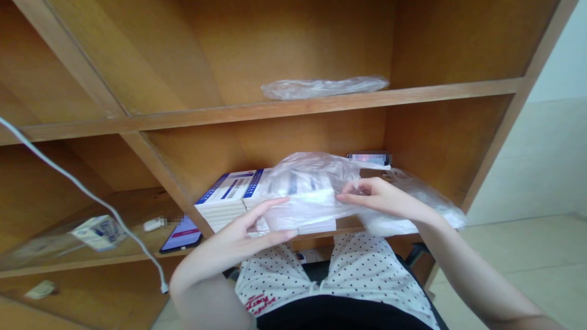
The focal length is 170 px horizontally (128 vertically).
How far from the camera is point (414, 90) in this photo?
0.691 ft

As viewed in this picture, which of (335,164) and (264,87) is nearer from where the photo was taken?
(335,164)

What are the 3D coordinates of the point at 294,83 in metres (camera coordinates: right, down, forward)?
(0.003, -0.189, 0.300)

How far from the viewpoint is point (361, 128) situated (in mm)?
585

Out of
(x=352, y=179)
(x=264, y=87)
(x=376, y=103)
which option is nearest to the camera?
(x=376, y=103)

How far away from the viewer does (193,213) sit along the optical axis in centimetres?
32.3

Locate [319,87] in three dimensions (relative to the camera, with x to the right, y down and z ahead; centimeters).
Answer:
(4.6, -17.9, 29.2)

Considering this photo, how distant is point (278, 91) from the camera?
12.25 inches

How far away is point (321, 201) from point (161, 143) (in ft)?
0.888

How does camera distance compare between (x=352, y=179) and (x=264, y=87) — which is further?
(x=264, y=87)

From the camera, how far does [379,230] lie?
345 mm

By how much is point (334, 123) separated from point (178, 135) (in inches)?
17.27

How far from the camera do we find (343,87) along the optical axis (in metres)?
0.292

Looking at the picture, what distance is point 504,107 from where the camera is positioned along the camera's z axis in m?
0.226

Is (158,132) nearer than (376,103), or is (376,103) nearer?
(376,103)

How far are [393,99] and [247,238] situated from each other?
294mm

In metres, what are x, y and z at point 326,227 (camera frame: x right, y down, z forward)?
(0.069, 0.171, 0.356)

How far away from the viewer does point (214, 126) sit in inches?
17.79

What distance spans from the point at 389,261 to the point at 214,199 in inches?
17.95

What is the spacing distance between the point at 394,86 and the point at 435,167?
349 millimetres

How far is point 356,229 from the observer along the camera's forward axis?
37.4 cm

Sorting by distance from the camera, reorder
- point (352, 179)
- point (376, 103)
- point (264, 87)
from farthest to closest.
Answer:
1. point (264, 87)
2. point (352, 179)
3. point (376, 103)

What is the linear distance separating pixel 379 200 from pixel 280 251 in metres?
0.435
